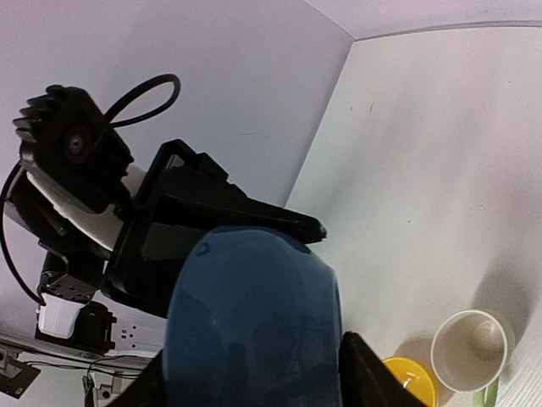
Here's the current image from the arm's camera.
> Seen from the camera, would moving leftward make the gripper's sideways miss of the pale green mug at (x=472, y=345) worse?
yes
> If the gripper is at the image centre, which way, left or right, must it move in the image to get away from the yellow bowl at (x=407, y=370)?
left
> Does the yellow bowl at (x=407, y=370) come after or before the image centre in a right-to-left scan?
before
